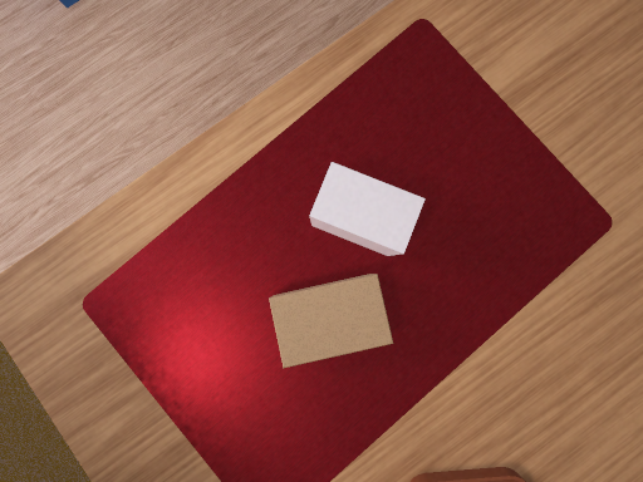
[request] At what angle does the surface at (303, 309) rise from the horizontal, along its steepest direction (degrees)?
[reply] 0 deg
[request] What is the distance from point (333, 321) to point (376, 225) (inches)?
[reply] 4in
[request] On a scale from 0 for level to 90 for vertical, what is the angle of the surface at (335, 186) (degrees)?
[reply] 0 deg
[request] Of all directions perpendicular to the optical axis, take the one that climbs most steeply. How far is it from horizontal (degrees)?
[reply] 4 deg
